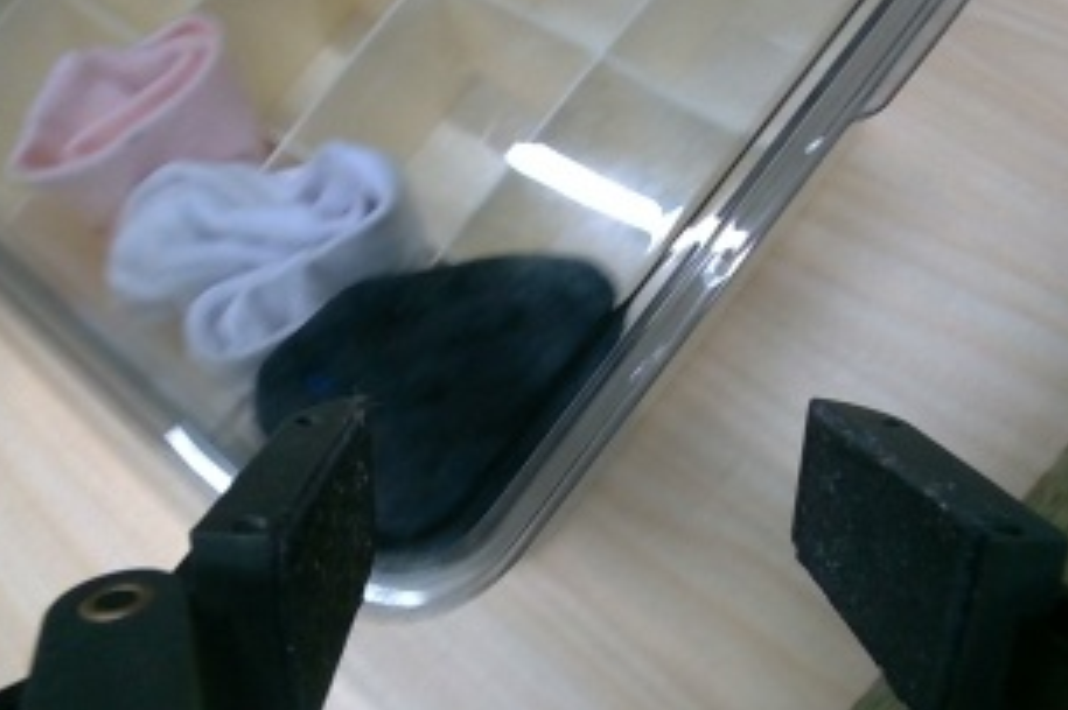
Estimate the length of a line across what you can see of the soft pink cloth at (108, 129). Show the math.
Physical size ≈ 5.8 cm
Opposite edges: (8, 170), (232, 79)
Apparent size = √((232 - 8)² + (170 - 79)²) = 242 px
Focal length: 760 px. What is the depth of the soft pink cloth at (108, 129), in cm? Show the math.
Distance = focal length × physical size / apparent size = 760 × 5.8 / 242 = 18.2 cm
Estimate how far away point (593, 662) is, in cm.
20.3
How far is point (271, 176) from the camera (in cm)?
18.2
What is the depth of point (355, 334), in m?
0.155
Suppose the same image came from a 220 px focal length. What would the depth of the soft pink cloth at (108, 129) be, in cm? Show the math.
Distance = focal length × physical size / apparent size = 220 × 5.8 / 242 = 5.3 cm
